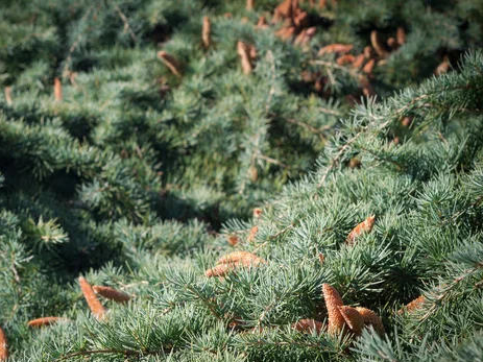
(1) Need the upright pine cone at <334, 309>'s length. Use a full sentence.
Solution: Lengthwise, the upright pine cone at <334, 309> comes in at around 0.050 m.
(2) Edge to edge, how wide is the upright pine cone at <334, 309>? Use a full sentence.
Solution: The estimated width of the upright pine cone at <334, 309> is 0.017 m.
